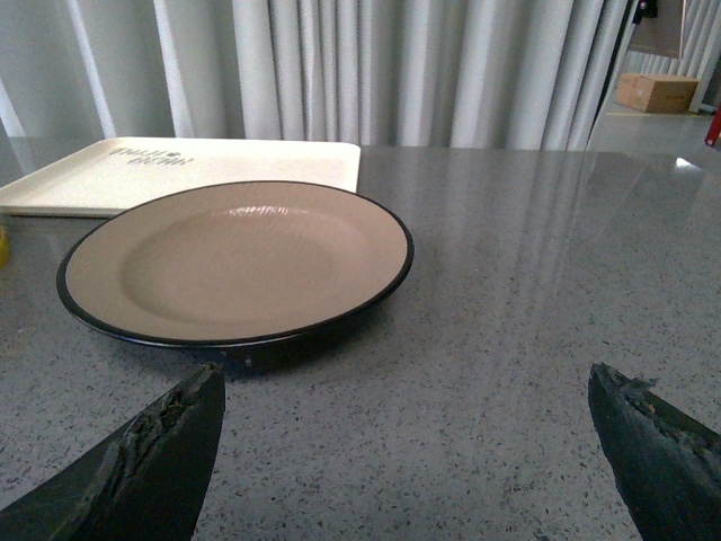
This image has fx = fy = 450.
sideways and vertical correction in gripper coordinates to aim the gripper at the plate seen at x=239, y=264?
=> Left 9.9 cm, down 9.0 cm
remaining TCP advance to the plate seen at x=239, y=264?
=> Roughly 21.8 cm
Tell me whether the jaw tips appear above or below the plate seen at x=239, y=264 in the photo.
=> Below
